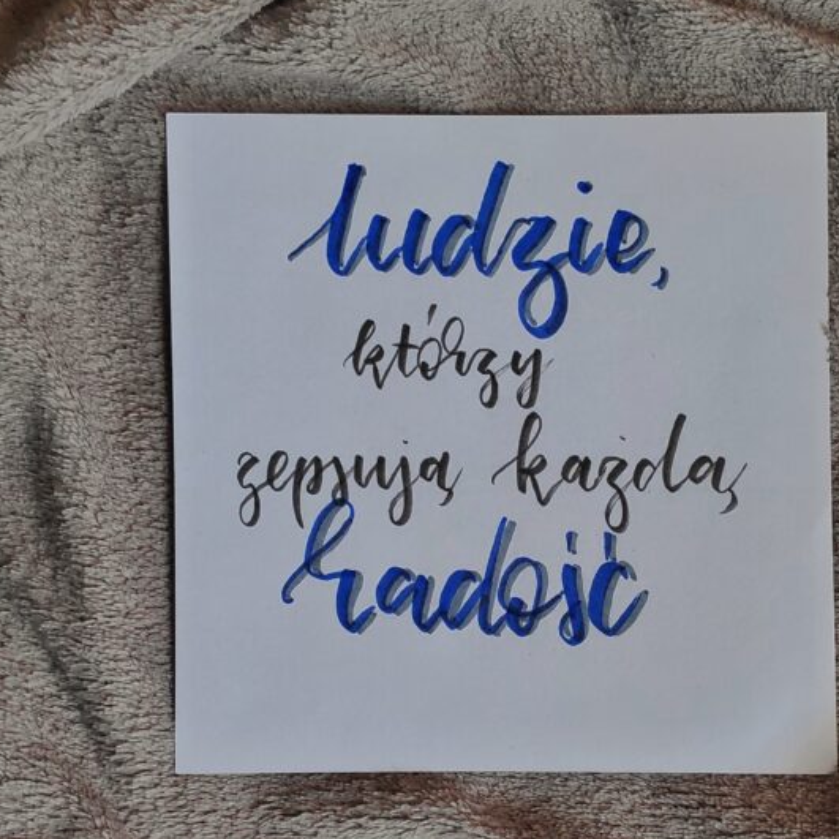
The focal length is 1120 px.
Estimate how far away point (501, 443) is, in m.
0.15
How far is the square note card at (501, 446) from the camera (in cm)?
15.1
